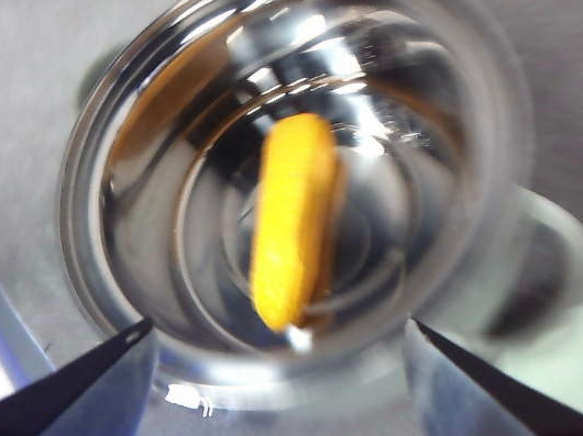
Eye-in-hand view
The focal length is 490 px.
### How far is the yellow corn at [299, 158] from where the fingertips are?
around 16.9 cm

